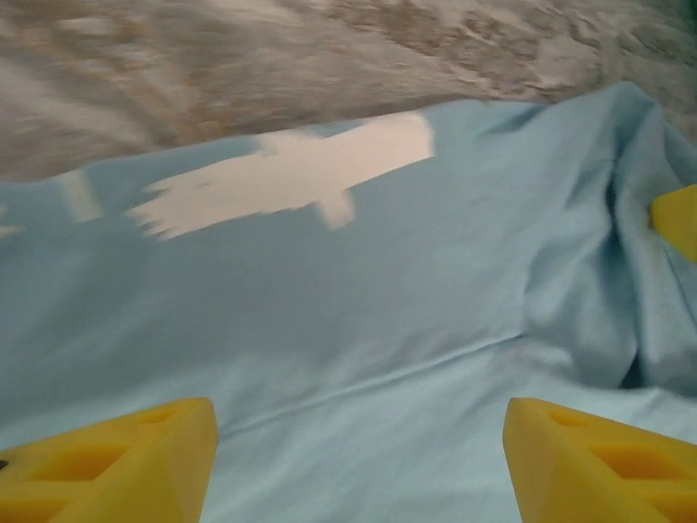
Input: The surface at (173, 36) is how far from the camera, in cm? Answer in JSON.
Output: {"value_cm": 16.6}
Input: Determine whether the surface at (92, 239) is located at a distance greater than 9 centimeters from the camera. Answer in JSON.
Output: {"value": true}
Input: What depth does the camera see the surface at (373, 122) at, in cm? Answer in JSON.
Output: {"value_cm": 18.2}
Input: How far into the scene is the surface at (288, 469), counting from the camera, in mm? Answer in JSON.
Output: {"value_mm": 146}
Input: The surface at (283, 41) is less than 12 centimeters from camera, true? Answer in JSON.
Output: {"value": false}
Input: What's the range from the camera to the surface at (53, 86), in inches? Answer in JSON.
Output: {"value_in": 5.9}
